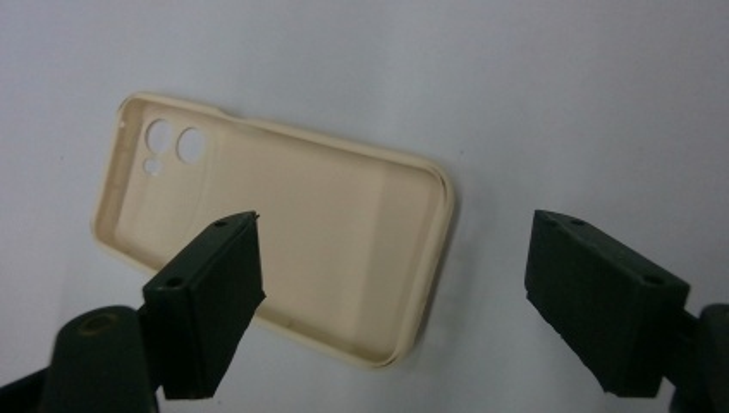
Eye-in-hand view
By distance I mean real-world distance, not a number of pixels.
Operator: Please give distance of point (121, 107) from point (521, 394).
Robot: 219 millimetres
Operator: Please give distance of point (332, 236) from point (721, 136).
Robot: 134 millimetres
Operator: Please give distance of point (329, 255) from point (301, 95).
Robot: 70 millimetres
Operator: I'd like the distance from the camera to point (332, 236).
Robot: 154 millimetres
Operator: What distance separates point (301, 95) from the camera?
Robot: 163 millimetres
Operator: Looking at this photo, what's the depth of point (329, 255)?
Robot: 154 millimetres
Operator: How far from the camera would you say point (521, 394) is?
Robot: 129 millimetres
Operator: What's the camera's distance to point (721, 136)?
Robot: 115 millimetres
